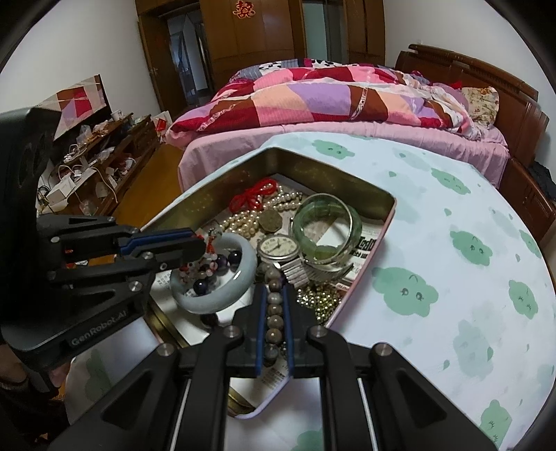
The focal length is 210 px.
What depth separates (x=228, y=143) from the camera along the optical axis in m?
0.729

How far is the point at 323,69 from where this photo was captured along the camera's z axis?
0.857m

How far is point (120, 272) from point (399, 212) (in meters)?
0.253

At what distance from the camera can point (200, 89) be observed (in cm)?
360.8

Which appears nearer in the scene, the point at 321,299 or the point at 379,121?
the point at 321,299

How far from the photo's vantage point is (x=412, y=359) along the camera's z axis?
112 mm

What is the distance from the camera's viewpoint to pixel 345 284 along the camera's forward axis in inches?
6.10

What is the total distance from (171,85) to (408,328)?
401.3cm

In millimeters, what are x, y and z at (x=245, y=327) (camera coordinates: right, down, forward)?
(-11, 39, 85)

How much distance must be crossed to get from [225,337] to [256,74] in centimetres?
174.8

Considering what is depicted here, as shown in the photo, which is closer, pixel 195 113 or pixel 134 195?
pixel 195 113

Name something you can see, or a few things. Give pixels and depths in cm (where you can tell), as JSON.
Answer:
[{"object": "pale jade bangle", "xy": [212, 300]}, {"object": "wristwatch", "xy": [278, 247], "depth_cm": 17.1}, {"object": "beaded charm", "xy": [205, 263], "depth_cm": 16.7}, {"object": "cluttered low cabinet", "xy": [97, 162], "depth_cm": 108.1}, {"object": "open gold tin", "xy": [333, 175], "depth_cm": 19.7}, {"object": "wooden wardrobe", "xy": [263, 31]}]

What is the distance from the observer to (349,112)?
27.91 inches

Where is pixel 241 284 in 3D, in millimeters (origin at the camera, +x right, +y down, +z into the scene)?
(-20, 31, 136)

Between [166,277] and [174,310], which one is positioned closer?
[174,310]

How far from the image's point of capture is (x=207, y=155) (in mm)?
752

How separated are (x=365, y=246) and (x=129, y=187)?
190.8 cm

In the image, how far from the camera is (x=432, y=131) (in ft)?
2.307
